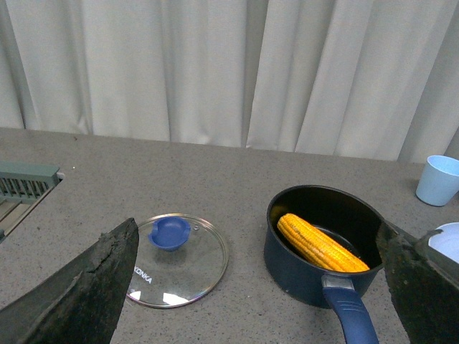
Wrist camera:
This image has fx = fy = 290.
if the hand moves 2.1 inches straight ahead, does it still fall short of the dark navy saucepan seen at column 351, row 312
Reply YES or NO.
YES
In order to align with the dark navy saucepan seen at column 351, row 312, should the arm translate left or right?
Right
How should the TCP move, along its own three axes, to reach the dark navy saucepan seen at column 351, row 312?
Right 4.4 inches, then down 7.5 inches, then forward 3.8 inches
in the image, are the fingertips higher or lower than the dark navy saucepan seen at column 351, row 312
Higher
